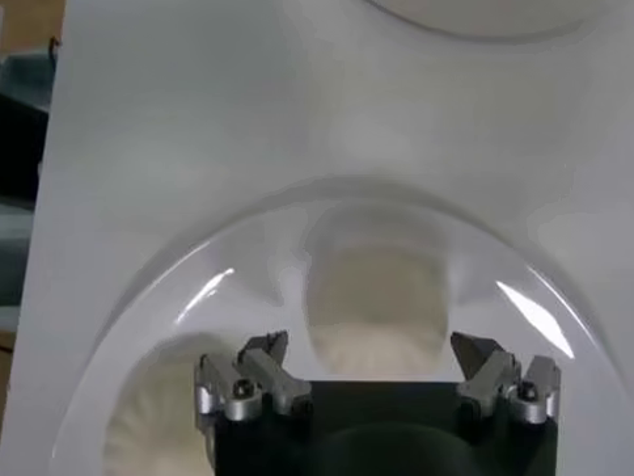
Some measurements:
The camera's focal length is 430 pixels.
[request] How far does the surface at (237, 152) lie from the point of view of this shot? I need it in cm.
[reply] 29.1
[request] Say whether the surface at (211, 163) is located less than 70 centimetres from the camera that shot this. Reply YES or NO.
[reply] YES
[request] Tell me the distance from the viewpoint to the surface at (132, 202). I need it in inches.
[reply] 11.3
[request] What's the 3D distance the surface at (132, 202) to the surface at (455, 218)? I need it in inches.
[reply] 8.1
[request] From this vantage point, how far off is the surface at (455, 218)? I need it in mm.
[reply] 249
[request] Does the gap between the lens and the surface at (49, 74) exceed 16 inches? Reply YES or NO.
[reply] YES
